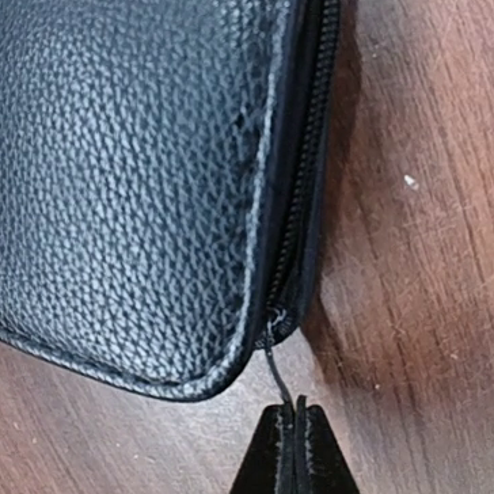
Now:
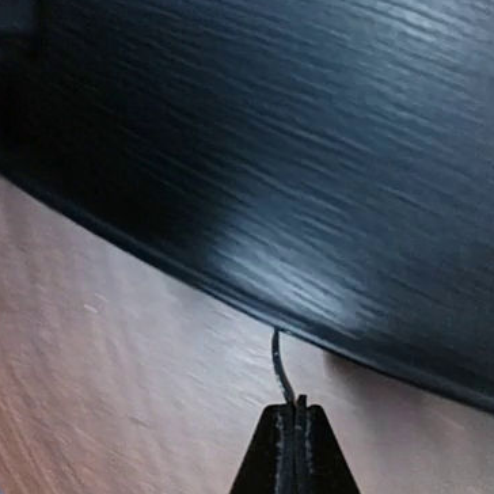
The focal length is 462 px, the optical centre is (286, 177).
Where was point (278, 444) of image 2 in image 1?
on the gripper
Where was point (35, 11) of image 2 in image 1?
moved
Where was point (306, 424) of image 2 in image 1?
on the gripper
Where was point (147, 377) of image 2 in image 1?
out of view
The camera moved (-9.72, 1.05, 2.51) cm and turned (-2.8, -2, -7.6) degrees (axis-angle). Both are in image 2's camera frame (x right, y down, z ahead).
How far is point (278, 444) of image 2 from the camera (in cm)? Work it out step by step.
In image 1: it moves with the camera, so can't triangulate
Estimated depth ≈ 7.4 cm
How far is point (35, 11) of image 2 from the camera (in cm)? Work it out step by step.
In image 1: it moved, so can't triangulate
Estimated depth ≈ 9.3 cm
